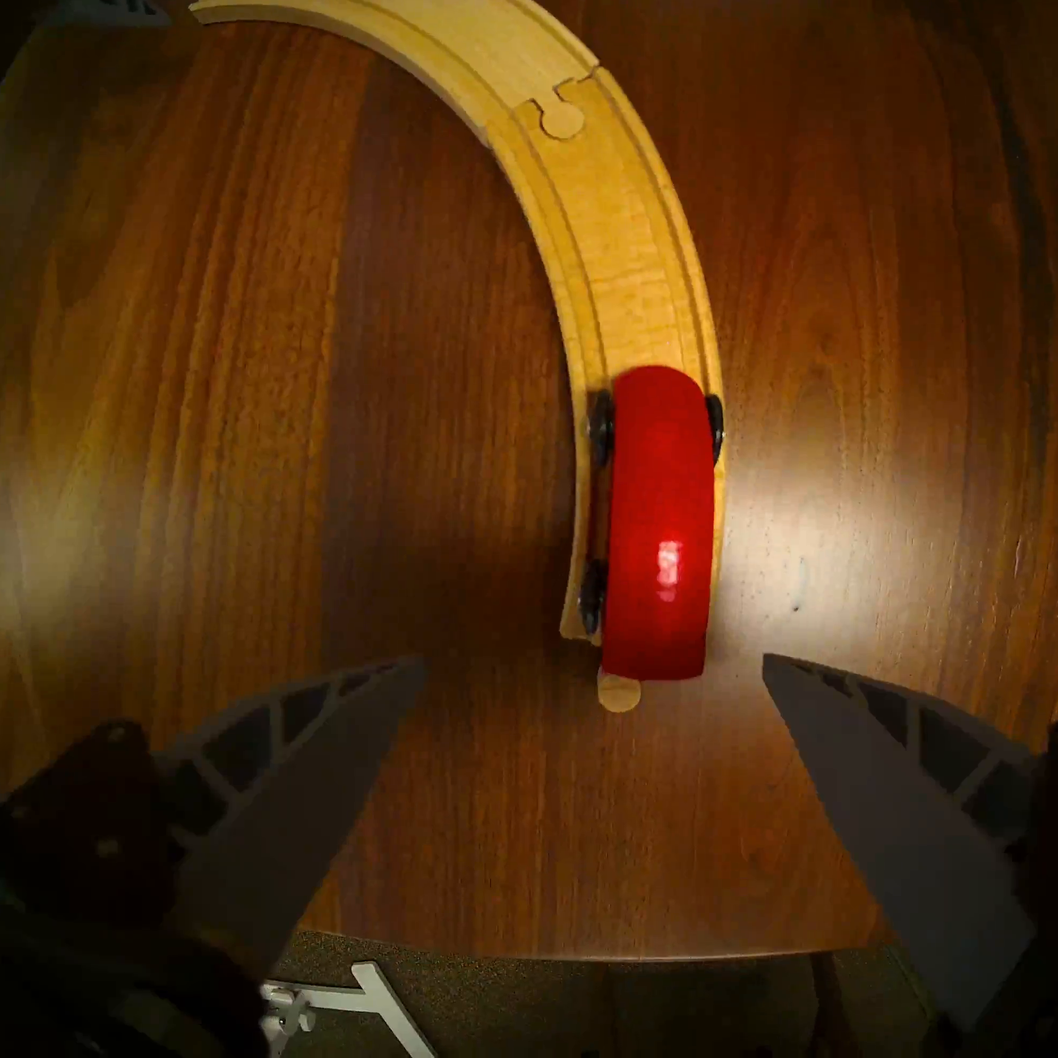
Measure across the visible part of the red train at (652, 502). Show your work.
Actual size ≈ 7.5 cm
Endpoints: (642, 680), (660, 366)
Apparent size = √((660 − 642)² + (680 − 366)²) = 315 px
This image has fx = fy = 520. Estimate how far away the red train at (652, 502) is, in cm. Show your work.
Distance from the camera = focal length × actual size / apparent size = 520 × 7.5 / 315 = 12.4 cm
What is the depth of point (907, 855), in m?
0.067
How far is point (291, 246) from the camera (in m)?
0.142
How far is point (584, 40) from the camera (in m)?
0.138
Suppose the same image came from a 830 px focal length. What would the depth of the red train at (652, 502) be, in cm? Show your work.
Distance from the camera = focal length × actual size / apparent size = 830 × 7.5 / 315 = 19.8 cm
